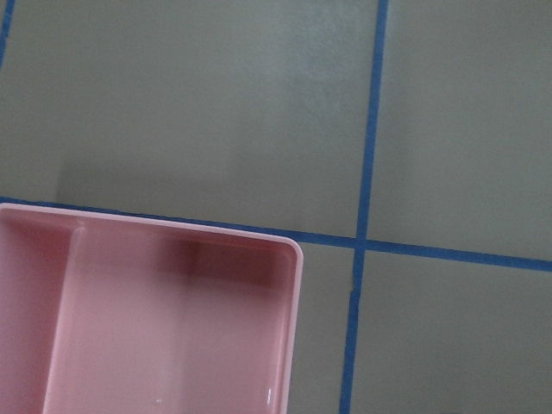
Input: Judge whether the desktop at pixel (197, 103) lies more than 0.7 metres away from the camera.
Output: No.
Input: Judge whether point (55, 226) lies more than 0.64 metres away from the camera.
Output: No.
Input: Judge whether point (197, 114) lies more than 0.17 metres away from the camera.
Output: Yes.
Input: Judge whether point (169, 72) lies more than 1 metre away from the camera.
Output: No.
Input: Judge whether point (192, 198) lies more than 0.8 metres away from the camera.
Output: No.
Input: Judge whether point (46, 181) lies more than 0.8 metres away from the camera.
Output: No.
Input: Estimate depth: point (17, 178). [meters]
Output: 0.416 metres.
